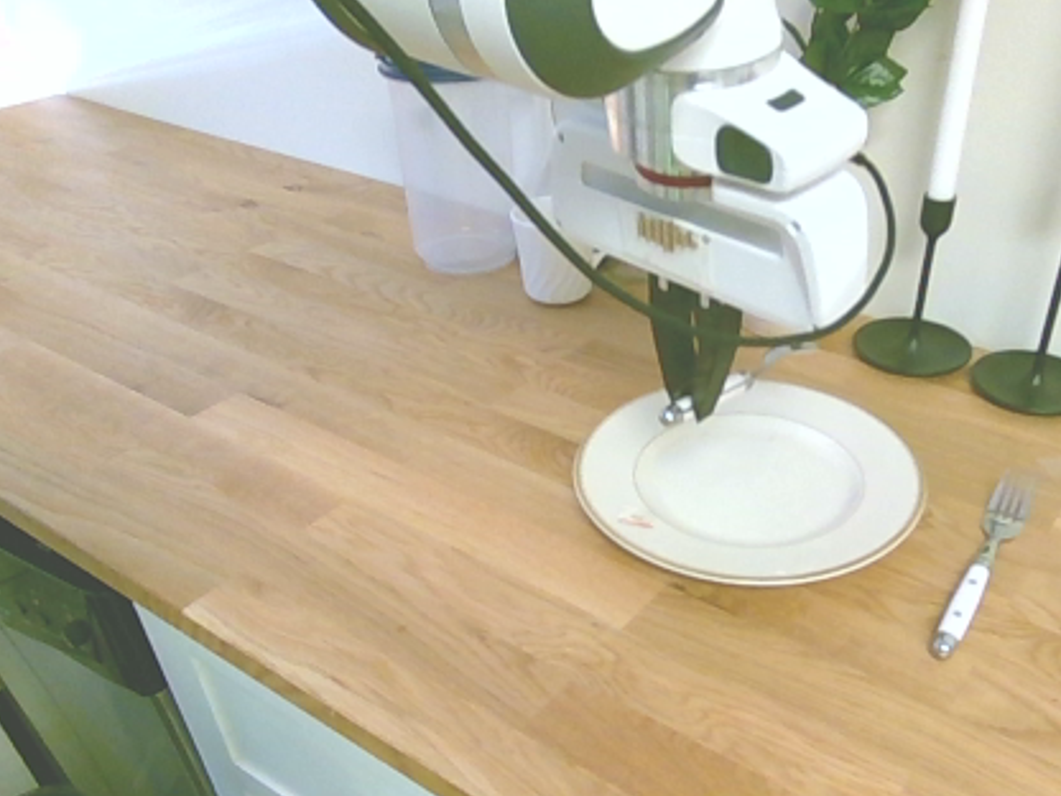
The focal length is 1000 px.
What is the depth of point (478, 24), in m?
0.378
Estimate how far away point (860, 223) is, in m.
0.482
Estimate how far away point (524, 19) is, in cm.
36.3
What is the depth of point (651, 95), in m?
0.461
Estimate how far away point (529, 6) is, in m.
0.359
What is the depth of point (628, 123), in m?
0.479
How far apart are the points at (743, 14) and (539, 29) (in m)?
0.121
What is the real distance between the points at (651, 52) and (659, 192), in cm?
14.3
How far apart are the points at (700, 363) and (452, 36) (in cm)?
24.1
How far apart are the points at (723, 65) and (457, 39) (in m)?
0.122
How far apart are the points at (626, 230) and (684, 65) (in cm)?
12.0
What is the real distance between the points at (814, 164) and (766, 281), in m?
0.071
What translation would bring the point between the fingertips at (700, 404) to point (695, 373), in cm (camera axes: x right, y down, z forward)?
-0.5, -1.5, -2.9
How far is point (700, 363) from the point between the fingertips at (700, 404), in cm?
4.2
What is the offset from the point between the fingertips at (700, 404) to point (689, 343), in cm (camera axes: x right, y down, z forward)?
-0.8, -3.2, -3.2
